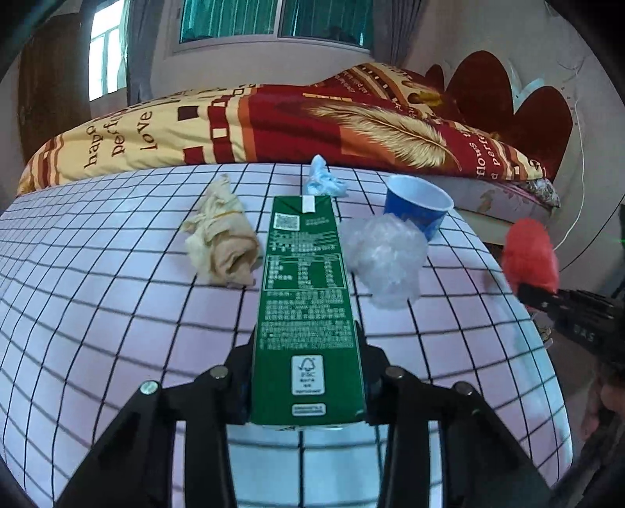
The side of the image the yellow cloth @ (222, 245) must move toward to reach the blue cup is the right.
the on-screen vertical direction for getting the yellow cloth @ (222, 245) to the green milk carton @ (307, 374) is down
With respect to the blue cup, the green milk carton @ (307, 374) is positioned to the left in the frame.
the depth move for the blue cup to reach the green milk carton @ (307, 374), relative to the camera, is closer
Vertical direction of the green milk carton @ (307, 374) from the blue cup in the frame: down
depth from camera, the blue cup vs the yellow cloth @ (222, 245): farther
